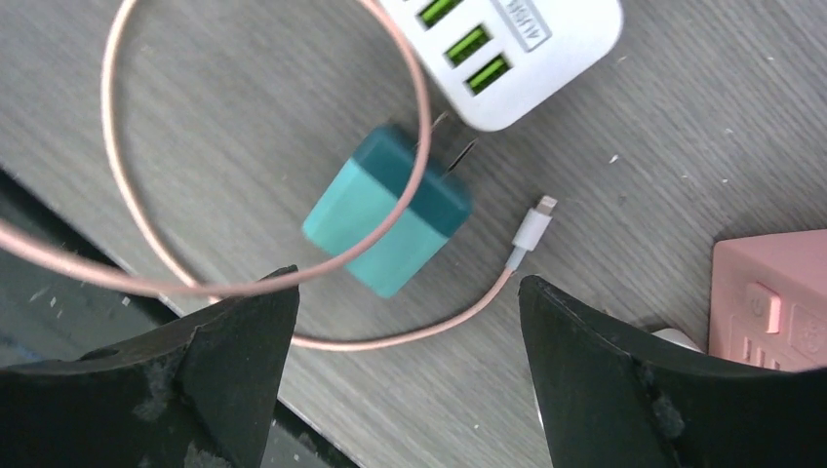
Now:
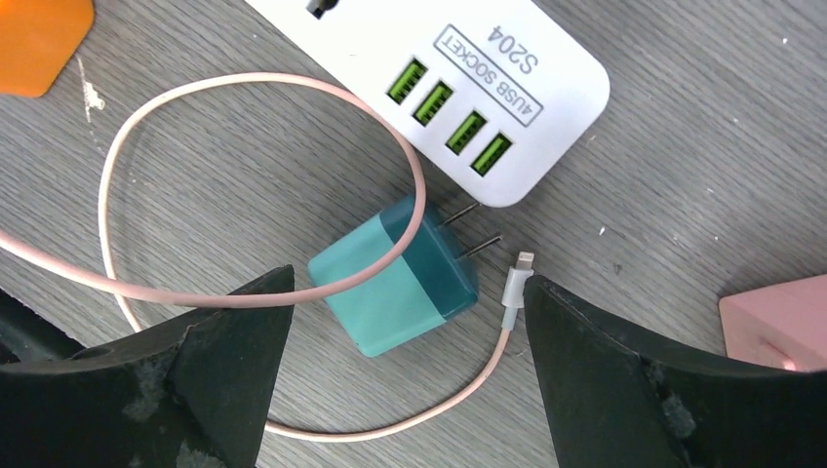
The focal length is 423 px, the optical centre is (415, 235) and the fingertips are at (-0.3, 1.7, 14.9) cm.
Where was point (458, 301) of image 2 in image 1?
[454, 217]
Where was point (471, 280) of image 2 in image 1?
[462, 194]
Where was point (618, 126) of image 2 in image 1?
[651, 49]
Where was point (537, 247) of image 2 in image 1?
[546, 166]
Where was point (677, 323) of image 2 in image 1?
[669, 262]
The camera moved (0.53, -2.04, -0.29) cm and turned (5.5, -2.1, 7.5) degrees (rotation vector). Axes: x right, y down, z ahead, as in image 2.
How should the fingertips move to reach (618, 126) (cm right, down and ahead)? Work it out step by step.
Same point in image 1: (651, 49)
Lens distortion: small
Corrected for the turn = (651, 49) rotated by (-5.5, 2.1, -7.5) degrees = (638, 63)
Parallax in y = 63 − 126 = -63 px
Pixels from centre = 63 − 235 = -172 px
Depth = (focal length × move down − pixels from centre × move ahead) / parallax = (423 × (-2.04) − (-172) × (-0.29)) / (-63) = (-862.92 − 49.88) / (-63) = -912.8 / (-63) = 14.5 cm
Right of the camera = (x − centre x) × depth / focal length = (618 − 415) × 14.5 / 423 = 7.0 cm
Down from the camera = (y − centre y) × depth / focal length = (126 − 235) × 14.5 / 423 = -3.7 cm
From the fingertips = (right, down, depth) − fingertips = (7.0, -3.7, 14.5) − (-0.3, 1.7, 14.9) = (7.3, -5.4, -0.4) cm
Between the fingers? no
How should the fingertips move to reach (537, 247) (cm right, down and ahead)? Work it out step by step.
Same point in image 1: (546, 166)
Lens distortion: small
Corrected for the turn = (546, 166) rotated by (-5.5, 2.1, -7.5) degrees = (554, 189)
Parallax in y = 189 − 247 = -58 px
Pixels from centre = 189 − 235 = -46 px
Depth = (focal length × move down − pixels from centre × move ahead) / parallax = (423 × (-2.04) − (-46) × (-0.29)) / (-58) = (-862.92 − 13.34) / (-58) = -876.26 / (-58) = 15.1 cm
Right of the camera = (x − centre x) × depth / focal length = (537 − 415) × 15.1 / 423 = 4.4 cm
Down from the camera = (y − centre y) × depth / focal length = (247 − 235) × 15.1 / 423 = 0.4 cm
From the fingertips = (right, down, depth) − fingertips = (4.4, 0.4, 15.1) − (-0.3, 1.7, 14.9) = (4.7, -1.3, 0.2) cm
Between the fingers? maybe
